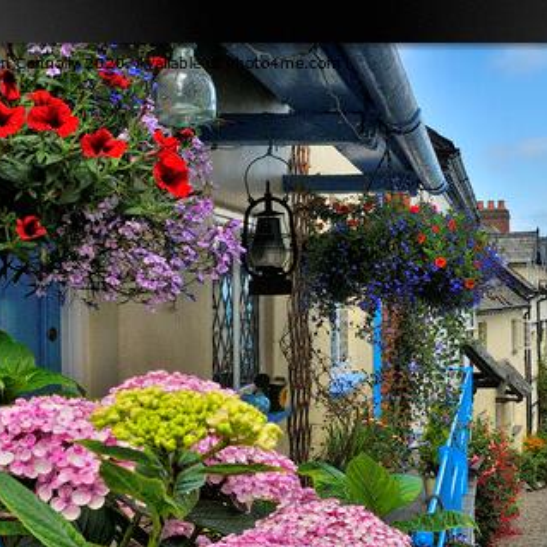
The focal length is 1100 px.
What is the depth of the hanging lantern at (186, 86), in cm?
271.1
